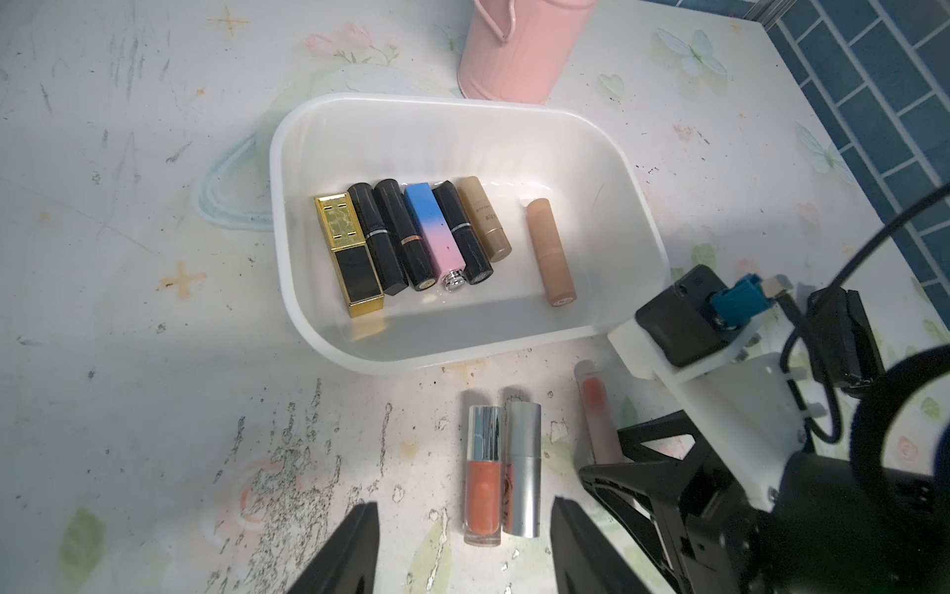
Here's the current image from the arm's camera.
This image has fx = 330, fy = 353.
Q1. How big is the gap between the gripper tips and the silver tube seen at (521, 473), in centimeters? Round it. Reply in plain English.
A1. Distance from the fingertips to the silver tube seen at (521, 473): 13 centimeters.

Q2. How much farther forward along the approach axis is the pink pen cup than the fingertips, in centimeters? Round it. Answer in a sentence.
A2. The pink pen cup lies ahead of the gripper tips, along the gripper axis, by 26 centimeters.

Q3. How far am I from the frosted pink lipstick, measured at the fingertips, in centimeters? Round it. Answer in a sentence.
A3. From the fingertips, the distance to the frosted pink lipstick comes to 18 centimeters.

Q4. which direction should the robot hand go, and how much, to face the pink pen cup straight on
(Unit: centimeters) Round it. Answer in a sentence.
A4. In its own frame, the gripper should go toward the pink pen cup by 4 centimeters to the right and 15 centimeters up.

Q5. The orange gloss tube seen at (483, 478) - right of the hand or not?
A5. Yes.

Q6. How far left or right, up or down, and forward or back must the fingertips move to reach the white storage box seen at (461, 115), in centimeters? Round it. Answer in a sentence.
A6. The TCP reaches the white storage box after a tool-frame translation of 0 centimeters to the left, 10 centimeters up and 21 centimeters forward.

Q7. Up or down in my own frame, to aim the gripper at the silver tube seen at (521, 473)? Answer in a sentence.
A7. For pointing at the silver tube seen at (521, 473), the required vertical shift in the end effector's frame is down.

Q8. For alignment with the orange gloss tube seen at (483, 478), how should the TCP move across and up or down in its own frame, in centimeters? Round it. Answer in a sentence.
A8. The in-plane displacement from the gripper axis to the orange gloss tube seen at (483, 478) amounts to 1 centimeter to the right and 9 centimeters down.

